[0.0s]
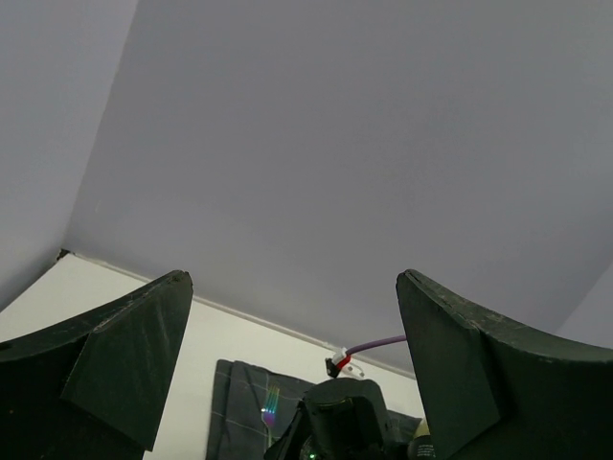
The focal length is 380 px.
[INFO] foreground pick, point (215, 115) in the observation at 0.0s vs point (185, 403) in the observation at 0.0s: point (185, 403) in the observation at 0.0s
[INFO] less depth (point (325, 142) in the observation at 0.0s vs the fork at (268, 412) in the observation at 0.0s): fork at (268, 412) in the observation at 0.0s
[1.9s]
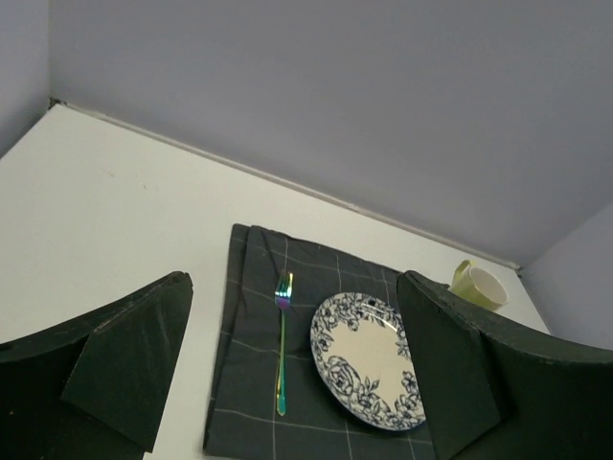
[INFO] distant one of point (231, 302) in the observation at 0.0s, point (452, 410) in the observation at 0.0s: point (231, 302) in the observation at 0.0s
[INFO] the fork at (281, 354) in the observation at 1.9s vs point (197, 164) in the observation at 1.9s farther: point (197, 164) in the observation at 1.9s
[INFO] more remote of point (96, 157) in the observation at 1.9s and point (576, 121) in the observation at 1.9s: point (576, 121) in the observation at 1.9s
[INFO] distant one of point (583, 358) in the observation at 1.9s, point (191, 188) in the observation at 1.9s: point (191, 188) in the observation at 1.9s
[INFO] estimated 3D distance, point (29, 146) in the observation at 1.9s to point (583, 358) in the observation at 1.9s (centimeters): 68.0
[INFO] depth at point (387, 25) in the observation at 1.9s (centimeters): 59.2
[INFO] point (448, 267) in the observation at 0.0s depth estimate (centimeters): 87.4
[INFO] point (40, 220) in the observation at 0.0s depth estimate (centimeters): 60.5
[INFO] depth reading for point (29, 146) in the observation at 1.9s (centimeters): 54.4
